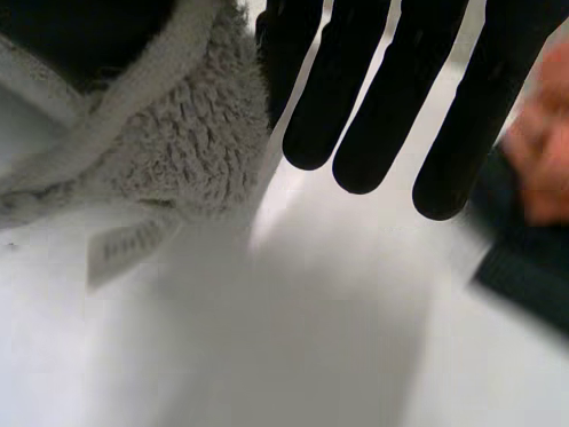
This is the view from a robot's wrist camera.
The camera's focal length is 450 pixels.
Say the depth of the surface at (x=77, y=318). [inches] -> Looks like 7.1 in.
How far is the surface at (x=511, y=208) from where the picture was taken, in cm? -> About 25.8 cm from the camera.
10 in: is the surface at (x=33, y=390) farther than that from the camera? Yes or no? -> no
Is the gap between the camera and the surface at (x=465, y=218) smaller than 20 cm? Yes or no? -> no
